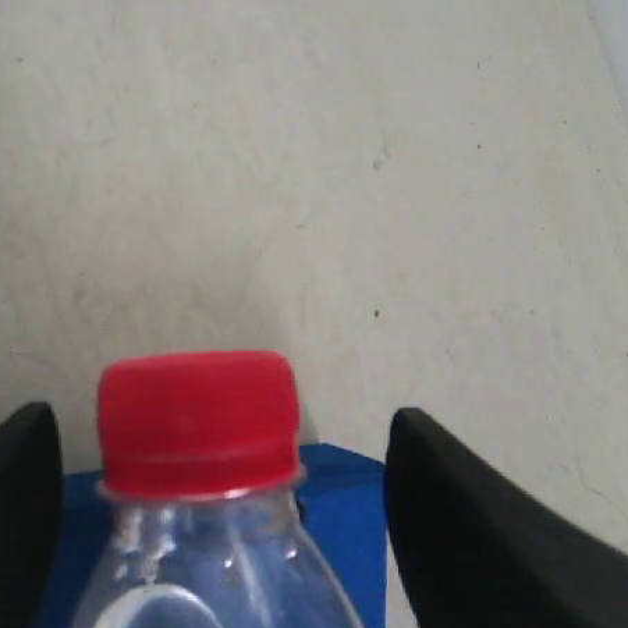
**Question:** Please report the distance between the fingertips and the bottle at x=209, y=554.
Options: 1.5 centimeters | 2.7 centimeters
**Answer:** 2.7 centimeters

